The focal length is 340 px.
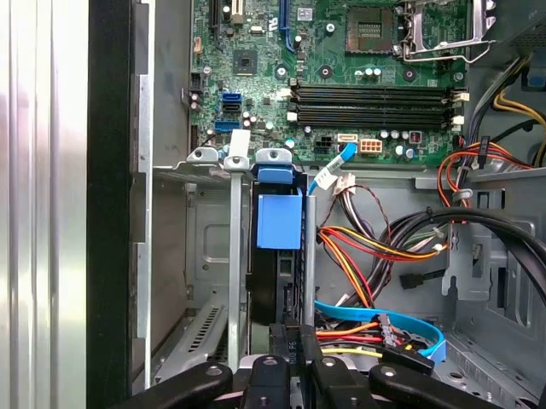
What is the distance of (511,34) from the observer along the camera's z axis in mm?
253

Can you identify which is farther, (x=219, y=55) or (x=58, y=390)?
(x=58, y=390)

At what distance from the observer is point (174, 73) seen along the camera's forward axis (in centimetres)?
26.3

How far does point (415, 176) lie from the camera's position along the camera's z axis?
1.015ft

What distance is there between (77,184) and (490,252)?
1.209 feet

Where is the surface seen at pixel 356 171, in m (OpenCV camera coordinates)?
(0.076, -0.034, 0.310)

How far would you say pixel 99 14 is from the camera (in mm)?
145

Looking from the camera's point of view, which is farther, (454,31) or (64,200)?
(64,200)

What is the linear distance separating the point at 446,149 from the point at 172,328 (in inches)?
10.90

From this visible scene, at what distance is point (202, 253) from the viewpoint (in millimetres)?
319

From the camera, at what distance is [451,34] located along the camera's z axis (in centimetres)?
29.6

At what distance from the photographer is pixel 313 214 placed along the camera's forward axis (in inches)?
6.85

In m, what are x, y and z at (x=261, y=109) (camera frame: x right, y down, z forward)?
(-0.010, -0.089, 0.300)

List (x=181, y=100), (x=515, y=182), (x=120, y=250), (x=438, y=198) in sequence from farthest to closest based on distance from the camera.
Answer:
(x=438, y=198), (x=181, y=100), (x=515, y=182), (x=120, y=250)

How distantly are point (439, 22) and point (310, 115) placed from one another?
5.62 inches

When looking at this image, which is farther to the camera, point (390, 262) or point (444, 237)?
point (444, 237)

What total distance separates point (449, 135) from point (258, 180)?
0.732ft

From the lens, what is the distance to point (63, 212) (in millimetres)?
324

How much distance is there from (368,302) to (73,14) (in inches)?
14.59

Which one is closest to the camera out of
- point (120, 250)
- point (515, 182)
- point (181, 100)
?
point (120, 250)

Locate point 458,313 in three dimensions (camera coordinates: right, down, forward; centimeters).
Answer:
(16.9, 9.5, 30.4)

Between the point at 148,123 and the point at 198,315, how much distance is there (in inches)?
7.13

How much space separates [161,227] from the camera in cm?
24.1
